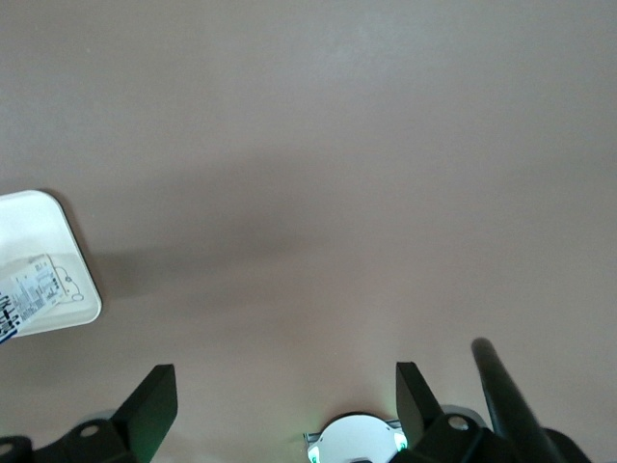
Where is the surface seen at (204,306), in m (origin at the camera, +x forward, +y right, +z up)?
(0.597, -0.170, -0.117)

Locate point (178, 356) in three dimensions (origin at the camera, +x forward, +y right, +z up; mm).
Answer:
(627, -223, -208)

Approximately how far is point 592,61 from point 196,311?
0.669 metres

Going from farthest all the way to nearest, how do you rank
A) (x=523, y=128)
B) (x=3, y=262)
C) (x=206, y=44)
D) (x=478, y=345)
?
1. (x=3, y=262)
2. (x=523, y=128)
3. (x=206, y=44)
4. (x=478, y=345)

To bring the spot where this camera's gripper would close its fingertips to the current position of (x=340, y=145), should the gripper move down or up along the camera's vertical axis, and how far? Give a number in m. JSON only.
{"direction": "up", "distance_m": 0.182}

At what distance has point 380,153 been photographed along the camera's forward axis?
1.721 feet

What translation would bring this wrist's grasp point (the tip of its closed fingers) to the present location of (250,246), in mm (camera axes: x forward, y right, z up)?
(401, -81, 39)

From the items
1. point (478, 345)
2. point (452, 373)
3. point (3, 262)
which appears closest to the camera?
point (478, 345)

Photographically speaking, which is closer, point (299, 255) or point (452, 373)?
point (299, 255)

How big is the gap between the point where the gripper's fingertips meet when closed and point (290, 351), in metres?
0.487

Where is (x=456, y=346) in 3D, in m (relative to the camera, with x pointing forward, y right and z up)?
(0.636, 0.249, -0.195)

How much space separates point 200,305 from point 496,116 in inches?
20.49

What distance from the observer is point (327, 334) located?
24.43 inches

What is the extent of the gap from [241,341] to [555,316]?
20.81 inches

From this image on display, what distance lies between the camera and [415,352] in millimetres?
638

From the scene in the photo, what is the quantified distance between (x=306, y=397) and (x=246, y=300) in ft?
0.721

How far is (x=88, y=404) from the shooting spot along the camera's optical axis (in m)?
0.655

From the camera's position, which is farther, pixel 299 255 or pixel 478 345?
pixel 299 255

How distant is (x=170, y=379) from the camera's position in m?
0.143

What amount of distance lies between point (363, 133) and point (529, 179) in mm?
256

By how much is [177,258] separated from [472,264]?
458 millimetres

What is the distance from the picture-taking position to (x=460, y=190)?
0.545 m

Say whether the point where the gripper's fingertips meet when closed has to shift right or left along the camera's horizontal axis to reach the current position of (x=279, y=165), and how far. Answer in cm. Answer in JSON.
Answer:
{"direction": "left", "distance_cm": 3.4}

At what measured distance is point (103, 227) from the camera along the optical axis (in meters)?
0.549

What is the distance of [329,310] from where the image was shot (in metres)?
0.605

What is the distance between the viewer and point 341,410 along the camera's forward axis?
67.6 centimetres

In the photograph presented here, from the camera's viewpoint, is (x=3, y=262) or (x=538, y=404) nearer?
(x=3, y=262)
